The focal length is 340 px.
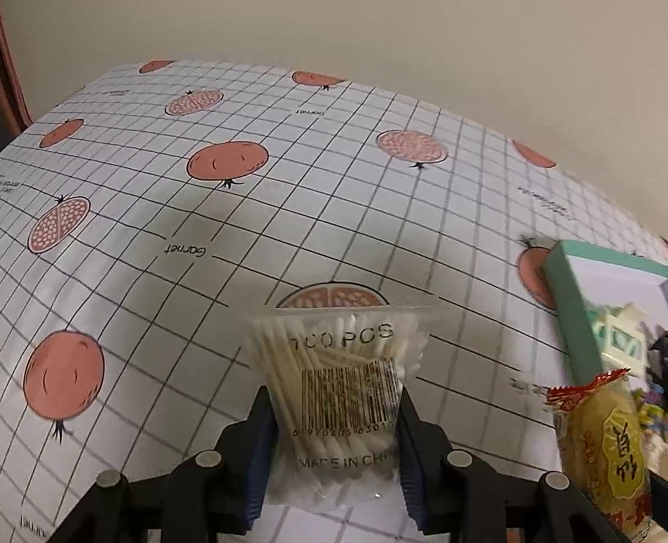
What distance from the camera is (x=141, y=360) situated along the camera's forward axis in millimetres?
167

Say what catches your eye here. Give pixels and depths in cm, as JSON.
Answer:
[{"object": "cotton swab bag", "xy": [340, 399], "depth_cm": 10.2}]

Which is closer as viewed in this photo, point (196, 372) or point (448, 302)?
point (196, 372)

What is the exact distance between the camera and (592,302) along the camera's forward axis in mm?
225

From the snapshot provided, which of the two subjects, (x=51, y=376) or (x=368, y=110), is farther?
(x=368, y=110)

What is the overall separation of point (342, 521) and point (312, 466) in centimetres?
7.4

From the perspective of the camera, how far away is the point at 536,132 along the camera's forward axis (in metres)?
0.36

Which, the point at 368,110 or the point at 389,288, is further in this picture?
the point at 368,110

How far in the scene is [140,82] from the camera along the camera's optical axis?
0.40m

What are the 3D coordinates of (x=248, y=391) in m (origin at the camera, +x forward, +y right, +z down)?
(0.165, -0.045, 0.062)

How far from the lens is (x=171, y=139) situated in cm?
29.5

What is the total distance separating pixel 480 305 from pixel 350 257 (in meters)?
0.09

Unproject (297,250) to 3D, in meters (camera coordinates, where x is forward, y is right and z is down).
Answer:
(0.224, -0.024, -0.014)

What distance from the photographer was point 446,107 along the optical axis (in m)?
0.38

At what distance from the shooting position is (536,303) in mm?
220

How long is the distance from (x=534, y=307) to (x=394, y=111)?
26.5cm

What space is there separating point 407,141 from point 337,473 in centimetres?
31.0

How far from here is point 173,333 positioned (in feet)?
0.59
